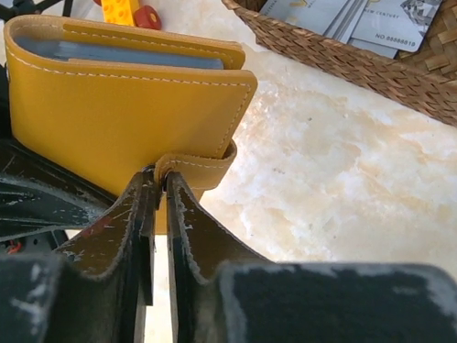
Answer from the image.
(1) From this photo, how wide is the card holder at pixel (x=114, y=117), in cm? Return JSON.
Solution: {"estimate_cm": 7.1}
